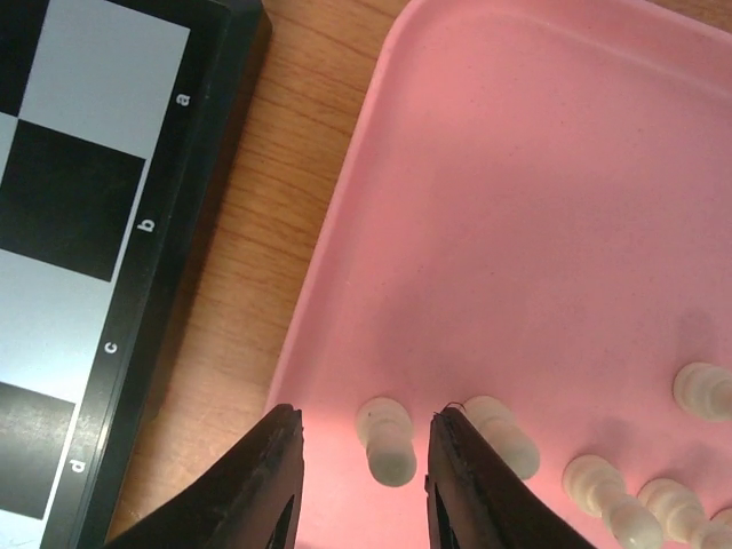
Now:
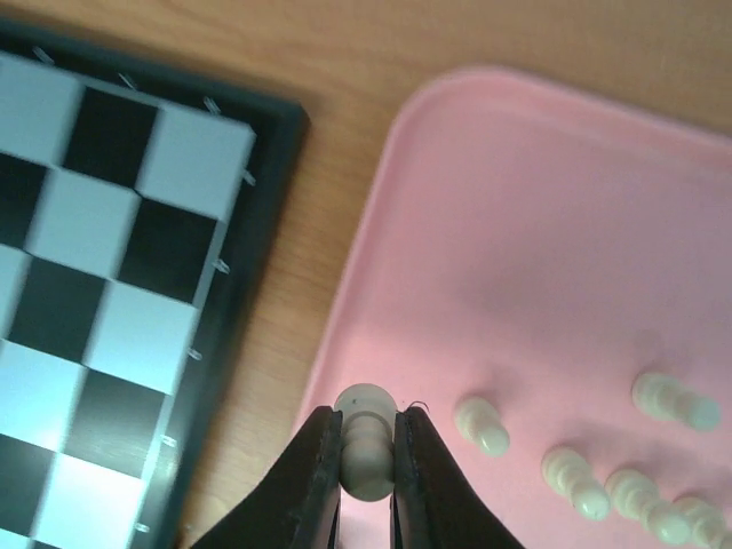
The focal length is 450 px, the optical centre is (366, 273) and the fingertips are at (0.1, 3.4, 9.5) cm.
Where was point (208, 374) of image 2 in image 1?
[131, 374]
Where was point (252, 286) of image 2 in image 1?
[192, 255]
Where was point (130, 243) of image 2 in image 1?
[9, 188]
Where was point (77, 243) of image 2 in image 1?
out of view
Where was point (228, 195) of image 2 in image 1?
[154, 123]
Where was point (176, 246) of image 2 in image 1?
[79, 195]
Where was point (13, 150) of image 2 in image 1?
out of view
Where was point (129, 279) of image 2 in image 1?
[9, 243]
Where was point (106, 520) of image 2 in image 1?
out of view
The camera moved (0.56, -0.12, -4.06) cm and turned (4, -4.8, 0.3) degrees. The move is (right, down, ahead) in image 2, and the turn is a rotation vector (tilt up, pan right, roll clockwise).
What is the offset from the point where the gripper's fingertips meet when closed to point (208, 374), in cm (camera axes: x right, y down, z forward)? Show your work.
Match in image 1: (131, 374)
Lens distortion: small
With the camera's turn undone = (131, 374) rotated by (-4, 4.8, -0.3) degrees = (174, 404)
Disparity in x = 174 - 208 = -34 px
Pixels from centre = 174 - 366 = -192 px
Depth = (focal length * move right - pixels from centre * move ahead) / disparity = (450 * 0.56 - (-192) * (-4.06)) / (-34) = (252 - 779.52) / (-34) = -527.52 / (-34) = 15.5 cm
Right of the camera = (x - centre x) * depth / focal length = (208 - 366) * 15.5 / 450 = -5.4 cm
Down from the camera = (y - centre y) * depth / focal length = (374 - 273) * 15.5 / 450 = 3.5 cm
Offset = (right, down, depth) - fingertips = (-5.4, 3.5, 15.5) - (0.1, 3.4, 9.5) = (-5.5, 0.1, 6.0) cm
Is that point where the fingertips would close? no
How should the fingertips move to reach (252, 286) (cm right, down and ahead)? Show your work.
Match in image 1: (192, 255)
Lens distortion: small
With the camera's turn undone = (192, 255) rotated by (-4, 4.8, -0.3) degrees = (234, 287)
Disparity in x = 234 - 252 = -18 px
Pixels from centre = 234 - 366 = -132 px
Depth = (focal length * move right - pixels from centre * move ahead) / disparity = (450 * 0.56 - (-132) * (-4.06)) / (-18) = (252 - 535.92) / (-18) = -283.92 / (-18) = 15.8 cm
Right of the camera = (x - centre x) * depth / focal length = (252 - 366) * 15.8 / 450 = -4.0 cm
Down from the camera = (y - centre y) * depth / focal length = (286 - 273) * 15.8 / 450 = 0.5 cm
Offset = (right, down, depth) - fingertips = (-4.0, 0.5, 15.8) - (0.1, 3.4, 9.5) = (-4.1, -2.9, 6.3) cm
Is that point where the fingertips would close? no
